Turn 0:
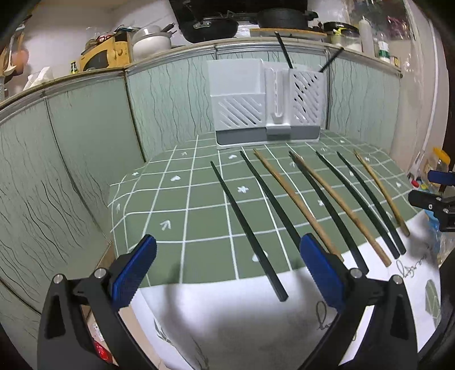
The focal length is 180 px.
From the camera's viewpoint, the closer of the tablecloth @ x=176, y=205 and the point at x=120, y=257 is the point at x=120, y=257.
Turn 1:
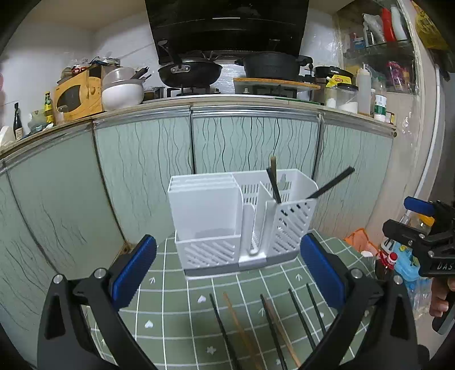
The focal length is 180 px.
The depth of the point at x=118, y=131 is 565 mm.
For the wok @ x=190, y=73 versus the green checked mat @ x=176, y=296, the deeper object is the wok.
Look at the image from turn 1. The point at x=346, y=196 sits 641 mm from the camera.
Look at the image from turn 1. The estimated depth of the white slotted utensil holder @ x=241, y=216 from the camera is 262 mm.
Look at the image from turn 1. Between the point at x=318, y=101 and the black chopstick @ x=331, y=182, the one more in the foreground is the black chopstick @ x=331, y=182.
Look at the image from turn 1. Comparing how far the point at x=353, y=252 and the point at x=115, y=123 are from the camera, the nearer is the point at x=353, y=252.
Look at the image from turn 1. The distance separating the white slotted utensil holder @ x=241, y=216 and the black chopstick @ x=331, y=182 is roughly 153 mm.
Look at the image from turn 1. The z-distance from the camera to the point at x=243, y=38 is 752 mm.
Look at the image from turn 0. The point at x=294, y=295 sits 115 mm from the camera.
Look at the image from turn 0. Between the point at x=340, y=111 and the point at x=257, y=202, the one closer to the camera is the point at x=257, y=202.
